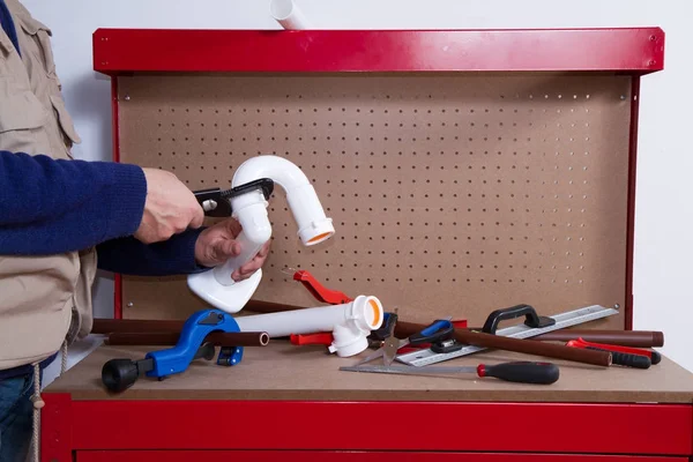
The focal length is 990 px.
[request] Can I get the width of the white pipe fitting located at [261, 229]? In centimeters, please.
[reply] Approx. 12.0 cm.
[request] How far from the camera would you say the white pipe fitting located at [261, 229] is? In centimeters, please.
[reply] Approx. 130.5 cm.
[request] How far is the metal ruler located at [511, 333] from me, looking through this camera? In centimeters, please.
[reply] Approx. 143.1 cm.
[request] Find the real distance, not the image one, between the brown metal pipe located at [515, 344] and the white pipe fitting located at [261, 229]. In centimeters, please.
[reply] Approx. 37.0 cm.
